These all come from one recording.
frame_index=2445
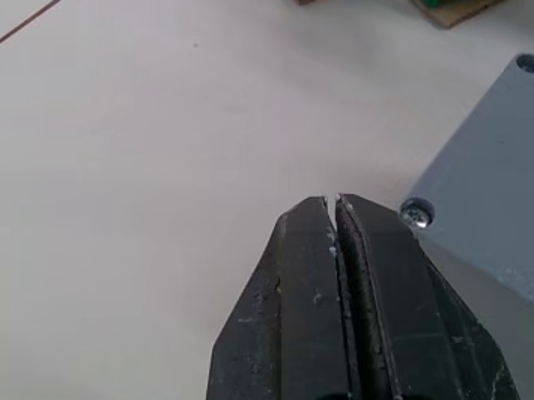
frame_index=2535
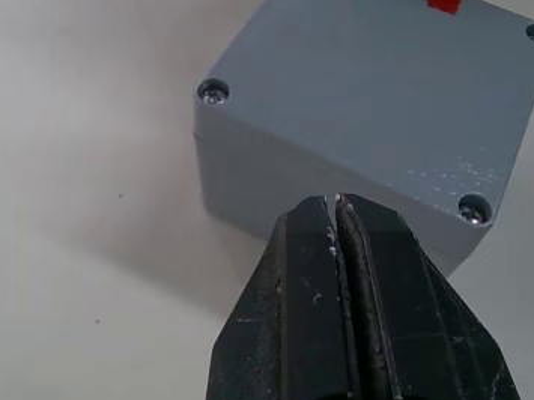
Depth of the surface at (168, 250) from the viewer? approximately 7.1 in
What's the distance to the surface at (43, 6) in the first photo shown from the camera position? approximately 10.1 in
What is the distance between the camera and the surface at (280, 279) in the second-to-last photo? approximately 2.8 in
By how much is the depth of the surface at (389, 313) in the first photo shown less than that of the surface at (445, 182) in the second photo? 2.5 in
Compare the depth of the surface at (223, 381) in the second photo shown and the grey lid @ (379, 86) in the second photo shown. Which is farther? the grey lid @ (379, 86) in the second photo shown
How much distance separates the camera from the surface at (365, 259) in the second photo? approximately 2.9 in
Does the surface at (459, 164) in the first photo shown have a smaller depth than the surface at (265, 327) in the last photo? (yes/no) no
